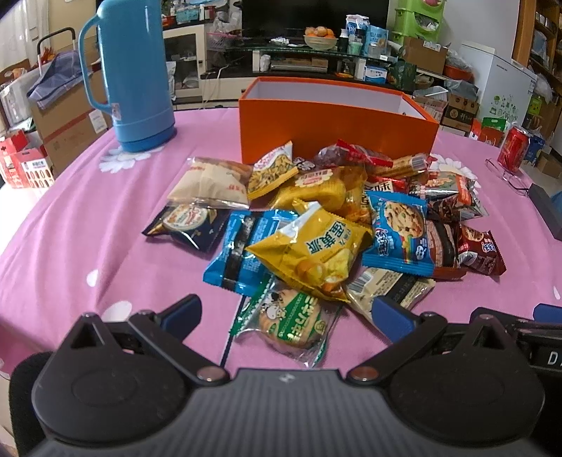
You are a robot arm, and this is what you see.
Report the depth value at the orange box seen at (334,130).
13.0 inches
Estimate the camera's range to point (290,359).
7.3 inches
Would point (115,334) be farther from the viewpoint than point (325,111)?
no
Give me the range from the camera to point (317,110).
12.3 inches
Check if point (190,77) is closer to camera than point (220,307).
no
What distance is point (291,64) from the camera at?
55.4 inches
